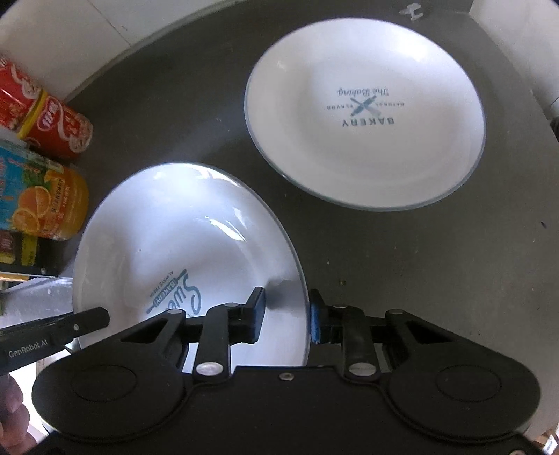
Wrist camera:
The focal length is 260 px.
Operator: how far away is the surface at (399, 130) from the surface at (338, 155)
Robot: About 5.4 cm.
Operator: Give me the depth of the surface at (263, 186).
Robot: About 18.7 cm.
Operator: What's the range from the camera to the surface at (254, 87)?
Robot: About 16.8 cm.
